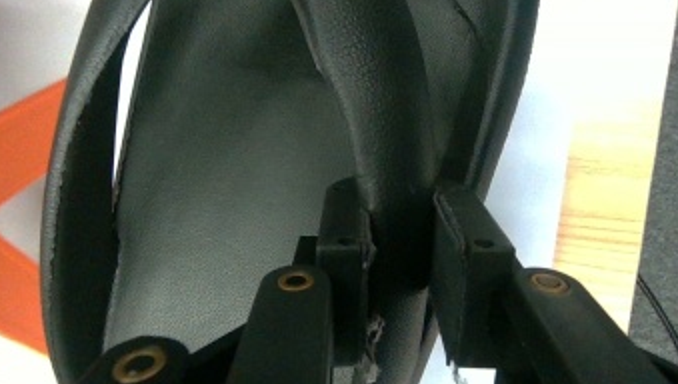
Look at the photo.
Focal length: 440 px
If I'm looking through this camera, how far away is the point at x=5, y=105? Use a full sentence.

From where the picture was taken, the point at x=5, y=105 is about 23.2 cm away.

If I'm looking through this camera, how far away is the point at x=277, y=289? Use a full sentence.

From where the picture was taken, the point at x=277, y=289 is about 6.9 cm away.

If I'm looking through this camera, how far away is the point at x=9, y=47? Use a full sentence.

From where the picture was taken, the point at x=9, y=47 is about 23.2 cm away.

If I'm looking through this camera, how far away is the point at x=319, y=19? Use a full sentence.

From where the picture was taken, the point at x=319, y=19 is about 7.5 cm away.

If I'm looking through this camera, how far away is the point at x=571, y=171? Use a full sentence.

From where the picture was taken, the point at x=571, y=171 is about 20.8 cm away.

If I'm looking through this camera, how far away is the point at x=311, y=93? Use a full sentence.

From where the picture was taken, the point at x=311, y=93 is about 11.1 cm away.

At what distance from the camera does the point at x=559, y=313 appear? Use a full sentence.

Relative to the camera, the point at x=559, y=313 sits at a depth of 6.2 cm.

